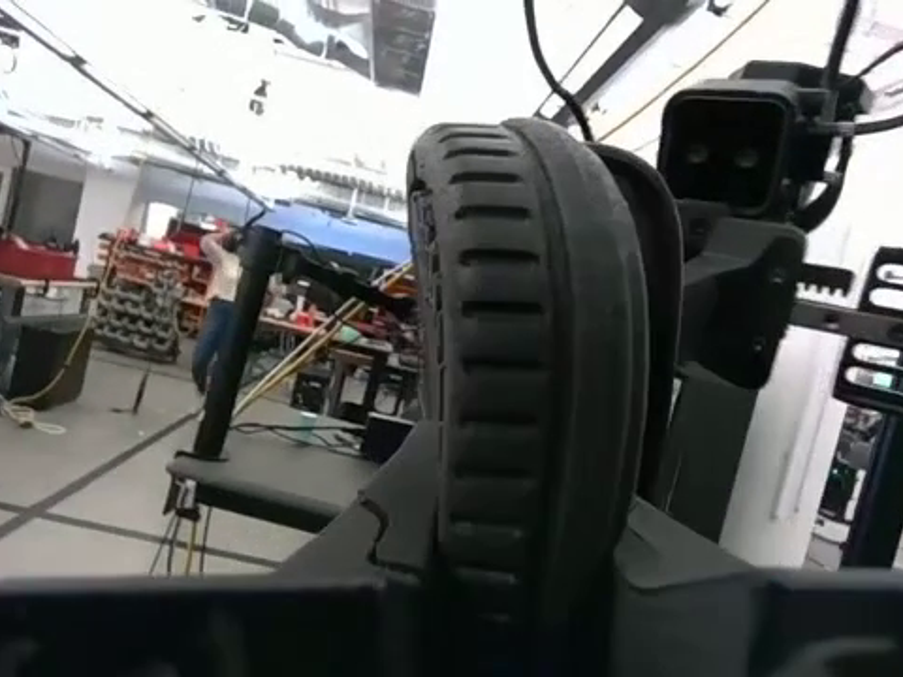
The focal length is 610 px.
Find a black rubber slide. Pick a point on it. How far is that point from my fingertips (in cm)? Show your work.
Where the fingertips would meet: at (479, 450), depth ~ 11.0 cm
Black rubber slide: at (523, 237), depth ~ 7.0 cm
Ahead = object depth - fingertip depth = 7.0 - 11.0 = -4.0 cm
Right of the fingertips ~ 0.1 cm
Down from the fingertips ~ -3.1 cm
Straight-line distance = sqrt(ahead**2 + right**2 + down**2) = sqrt((-4.0)**2 + 0.1**2 + (-3.1)**2) = 5.1 cm
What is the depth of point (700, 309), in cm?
19.1
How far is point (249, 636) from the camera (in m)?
0.036
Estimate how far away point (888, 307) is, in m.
0.216
